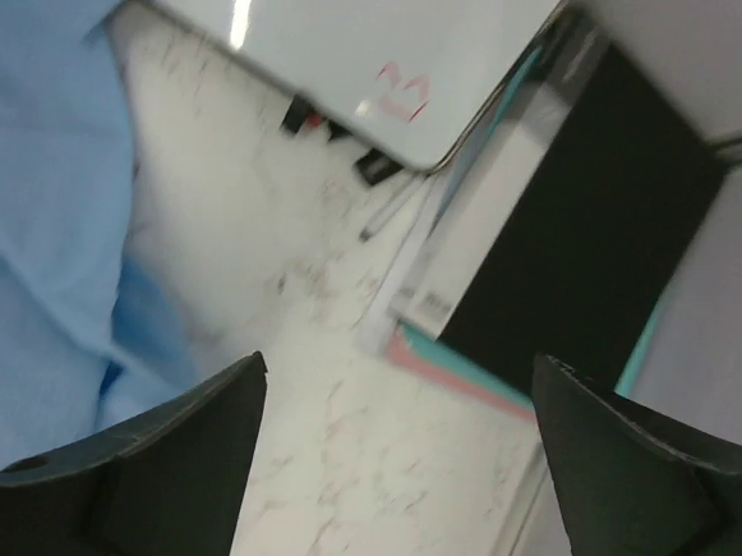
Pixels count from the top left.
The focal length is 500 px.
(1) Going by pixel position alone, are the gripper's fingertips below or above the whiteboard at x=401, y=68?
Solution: below
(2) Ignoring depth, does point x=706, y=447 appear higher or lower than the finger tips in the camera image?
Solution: lower
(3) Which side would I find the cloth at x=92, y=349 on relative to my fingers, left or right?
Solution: left
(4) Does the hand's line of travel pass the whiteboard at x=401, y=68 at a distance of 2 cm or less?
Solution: no
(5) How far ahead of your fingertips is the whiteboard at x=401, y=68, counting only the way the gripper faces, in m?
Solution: 0.269 m
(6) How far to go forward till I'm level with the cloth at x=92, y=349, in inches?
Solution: 4.5 in
